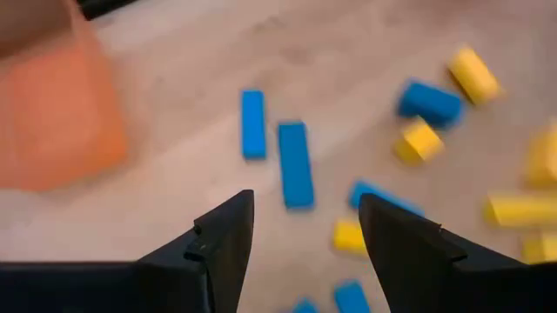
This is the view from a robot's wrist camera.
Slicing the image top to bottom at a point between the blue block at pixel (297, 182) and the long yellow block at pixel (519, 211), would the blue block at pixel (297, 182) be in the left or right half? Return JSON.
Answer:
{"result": "left"}
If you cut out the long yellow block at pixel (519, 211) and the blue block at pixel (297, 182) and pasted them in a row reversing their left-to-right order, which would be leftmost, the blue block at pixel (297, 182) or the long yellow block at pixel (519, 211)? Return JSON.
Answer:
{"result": "the long yellow block"}
